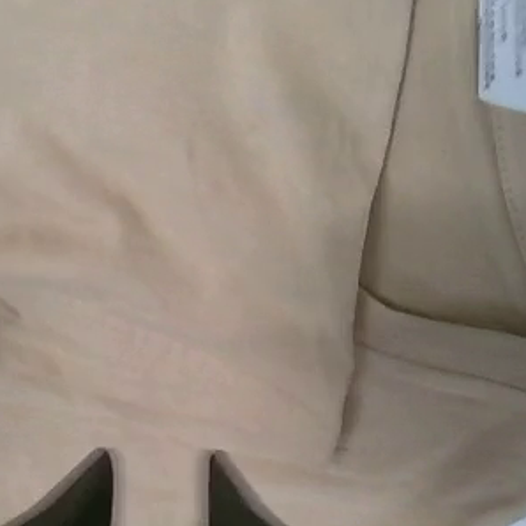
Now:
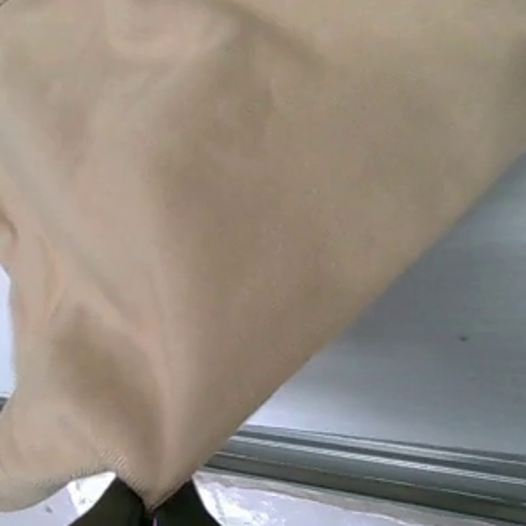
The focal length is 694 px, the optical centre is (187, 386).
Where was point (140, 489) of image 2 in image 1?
on the gripper
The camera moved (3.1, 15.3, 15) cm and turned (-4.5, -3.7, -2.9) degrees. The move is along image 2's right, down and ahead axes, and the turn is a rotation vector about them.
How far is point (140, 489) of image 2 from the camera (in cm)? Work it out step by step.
Match in image 1: it moves with the camera, so can't triangulate
Estimated depth ≈ 11.9 cm
